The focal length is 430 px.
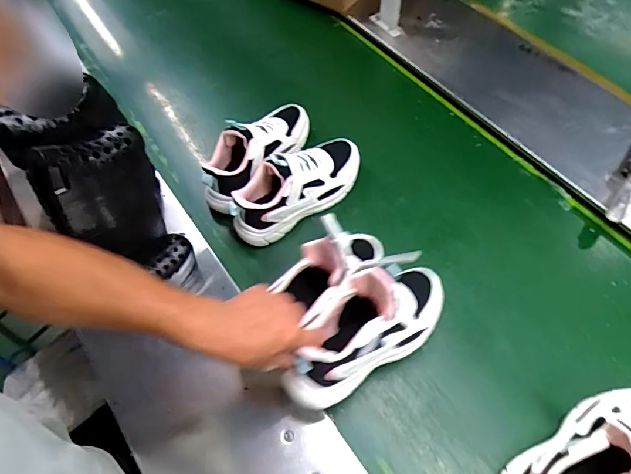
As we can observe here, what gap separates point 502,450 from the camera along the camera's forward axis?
22.70 inches

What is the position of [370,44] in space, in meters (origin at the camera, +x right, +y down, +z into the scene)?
(0.134, -0.471, 1.047)

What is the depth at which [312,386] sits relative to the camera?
531 millimetres

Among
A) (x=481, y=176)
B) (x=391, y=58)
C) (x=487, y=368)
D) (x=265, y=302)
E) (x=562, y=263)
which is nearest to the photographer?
(x=265, y=302)

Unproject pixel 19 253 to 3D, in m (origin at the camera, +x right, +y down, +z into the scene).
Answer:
(-0.254, 0.014, 0.368)

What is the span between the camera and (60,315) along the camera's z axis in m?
0.397

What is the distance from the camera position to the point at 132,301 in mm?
402

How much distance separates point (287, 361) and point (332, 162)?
387 millimetres

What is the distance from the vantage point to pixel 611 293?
0.674 m

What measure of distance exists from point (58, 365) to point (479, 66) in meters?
1.391

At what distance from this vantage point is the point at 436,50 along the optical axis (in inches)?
38.58

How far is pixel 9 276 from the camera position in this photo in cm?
36.9

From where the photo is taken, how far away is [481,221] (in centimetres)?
74.9

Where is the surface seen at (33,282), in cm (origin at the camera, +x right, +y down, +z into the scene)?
(-24.6, 4.0, 37.4)

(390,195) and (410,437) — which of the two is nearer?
(410,437)

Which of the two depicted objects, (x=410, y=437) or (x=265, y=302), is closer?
(x=265, y=302)

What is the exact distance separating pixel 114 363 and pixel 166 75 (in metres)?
1.246

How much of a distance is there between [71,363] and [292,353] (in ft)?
3.348

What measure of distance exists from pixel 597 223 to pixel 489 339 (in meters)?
0.289

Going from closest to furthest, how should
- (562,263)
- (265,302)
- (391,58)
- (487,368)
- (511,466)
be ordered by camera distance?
(265,302) → (511,466) → (487,368) → (562,263) → (391,58)

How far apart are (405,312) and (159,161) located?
1.927ft

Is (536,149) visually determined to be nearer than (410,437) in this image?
No

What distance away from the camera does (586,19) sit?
2.018m
